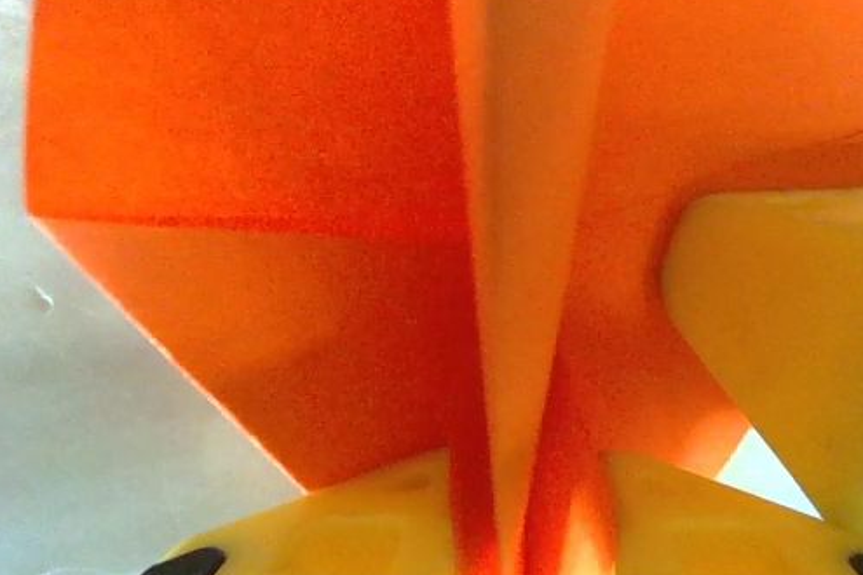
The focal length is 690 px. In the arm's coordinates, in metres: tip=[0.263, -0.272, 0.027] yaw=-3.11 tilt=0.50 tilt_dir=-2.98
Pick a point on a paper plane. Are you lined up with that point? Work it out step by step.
Paper plane: pixel (246, 35)
Where the gripper would land: (536, 482)
Error right in the picture ≈ -0.027 m
Error up in the picture ≈ 0.059 m
Picture right, in the arm's axes = (cos(yaw), sin(yaw)) = (cos(-3.11), sin(-3.11)) = (-1.000, -0.032)
Picture up, in the arm's axes = (-sin(yaw), cos(yaw)) = (0.032, -1.000)
Move = error right × picture right + error up × picture up = -0.027 × (-1.000, -0.032) + 0.059 × (0.032, -1.000) = (0.029, -0.058) m
New position = tip + move = (0.263, -0.272) + (0.029, -0.058) = (0.292, -0.330) m
Distance to move = √(0.029² + (-0.058)²) = 0.065 m
Lined up (within 0.02 m)? 0.065 ≥ 0.02, so no
